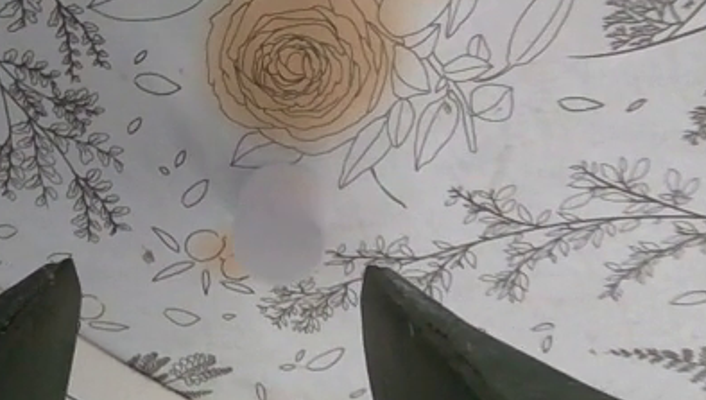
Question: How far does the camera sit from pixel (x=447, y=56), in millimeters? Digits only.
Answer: 163

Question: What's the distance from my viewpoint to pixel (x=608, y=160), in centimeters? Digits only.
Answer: 17.7

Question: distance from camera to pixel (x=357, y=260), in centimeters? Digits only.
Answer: 18.7

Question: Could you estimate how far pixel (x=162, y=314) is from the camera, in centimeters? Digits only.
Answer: 19.3

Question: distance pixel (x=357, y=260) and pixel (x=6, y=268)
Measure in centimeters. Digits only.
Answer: 8.8

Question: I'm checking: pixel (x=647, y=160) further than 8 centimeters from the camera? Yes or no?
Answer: Yes.

